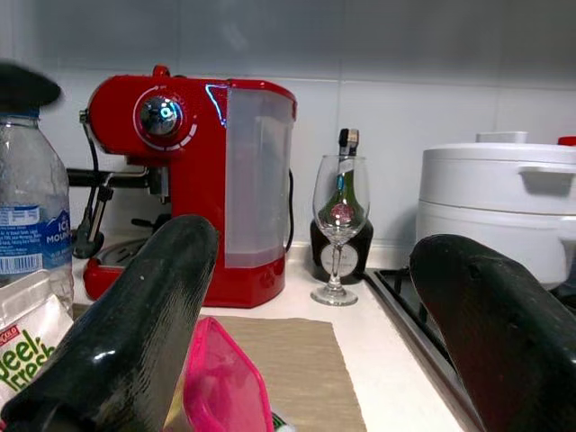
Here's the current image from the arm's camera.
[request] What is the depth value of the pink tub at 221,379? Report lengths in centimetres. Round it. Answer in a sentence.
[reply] Along the camera's viewing axis, the pink tub at 221,379 is 18 cm out.
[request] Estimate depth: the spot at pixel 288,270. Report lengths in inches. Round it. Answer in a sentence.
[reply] The spot at pixel 288,270 has a depth from the camera of 24 in.
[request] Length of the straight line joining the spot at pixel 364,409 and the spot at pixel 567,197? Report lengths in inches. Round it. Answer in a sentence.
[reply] The 3D distance between the spot at pixel 364,409 and the spot at pixel 567,197 comes to 13 in.
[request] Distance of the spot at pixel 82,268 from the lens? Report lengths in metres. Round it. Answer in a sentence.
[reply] The spot at pixel 82,268 has a depth from the camera of 0.54 m.
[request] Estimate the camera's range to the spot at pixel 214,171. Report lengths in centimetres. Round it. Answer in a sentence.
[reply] In this image, the depth of the spot at pixel 214,171 is roughly 43 cm.
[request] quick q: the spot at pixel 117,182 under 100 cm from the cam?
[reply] yes
